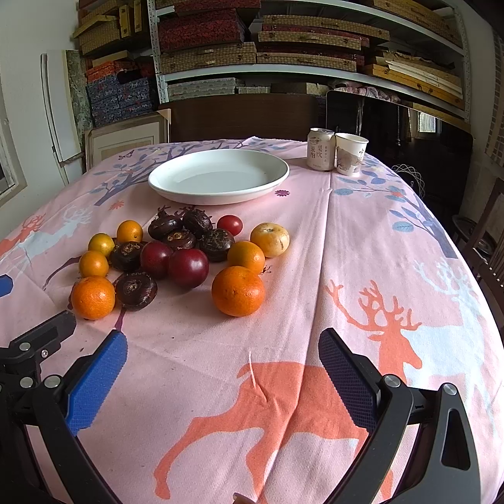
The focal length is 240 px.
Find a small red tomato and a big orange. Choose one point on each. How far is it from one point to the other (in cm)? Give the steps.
Small red tomato: at (229, 225), depth ≈ 29.0 cm
Big orange: at (238, 291), depth ≈ 19.1 cm
Offset in the image plane ≈ 7.0 cm
Depth offset = 29.0 − 19.1 = 9.9 cm
Total distance = √(offset in the image plane² + depth offset²) = √(7.0² + 9.9²) = 12.1 cm
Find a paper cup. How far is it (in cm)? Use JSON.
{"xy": [349, 154], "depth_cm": 40.4}
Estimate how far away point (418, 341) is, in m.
0.16
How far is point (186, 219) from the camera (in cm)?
28.6
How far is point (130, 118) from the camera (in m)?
1.21
